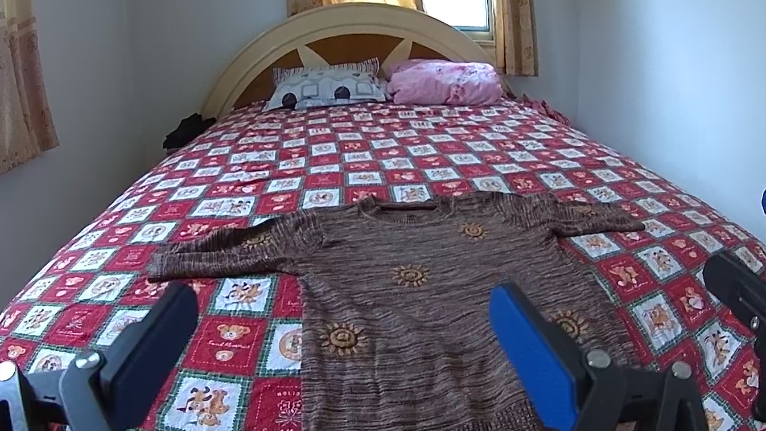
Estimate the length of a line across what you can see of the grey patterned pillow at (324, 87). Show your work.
Physical span ≈ 53.4 cm
Opposite edges: (274, 92), (378, 82)
Span in pixels = √((378 - 274)² + (92 - 82)²) = 104 px
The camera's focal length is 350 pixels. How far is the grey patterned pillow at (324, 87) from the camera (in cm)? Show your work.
Depth = focal length · physical span / span in pixels = 350 · 53.4 / 104 = 179.7 cm
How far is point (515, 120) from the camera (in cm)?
126.4
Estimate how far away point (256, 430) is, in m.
0.264
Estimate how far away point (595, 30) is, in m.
1.668
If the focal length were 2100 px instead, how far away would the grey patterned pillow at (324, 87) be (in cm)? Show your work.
Depth = focal length · physical span / span in pixels = 2100 · 53.4 / 104 = 1078.3 cm
